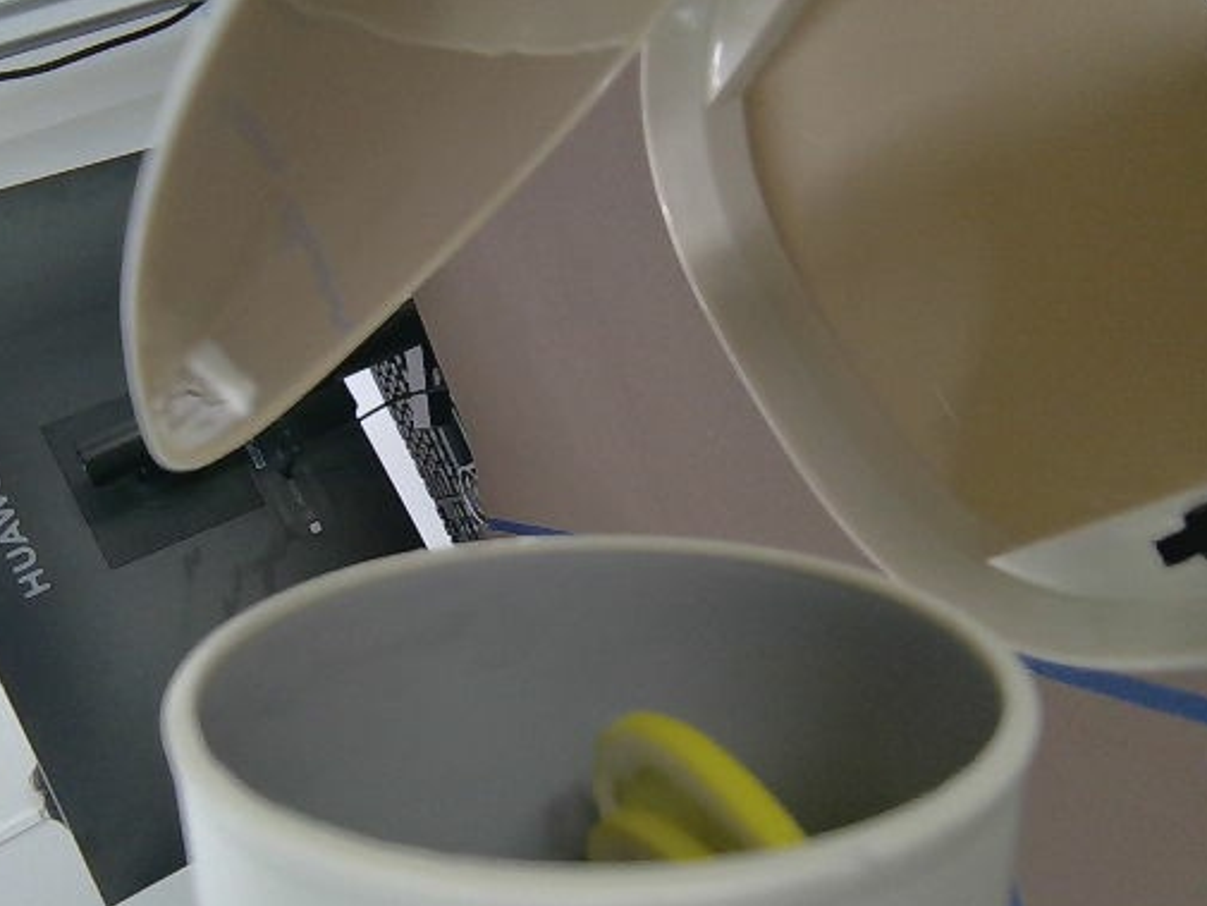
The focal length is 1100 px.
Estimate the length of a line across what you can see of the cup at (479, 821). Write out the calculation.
Physical span ≈ 7.9 cm
Edges: (185, 821), (1014, 821)
Span in pixels = 1014 - 185 = 829 px
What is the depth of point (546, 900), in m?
0.074
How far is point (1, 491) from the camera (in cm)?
79.1
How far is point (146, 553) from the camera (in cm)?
80.4
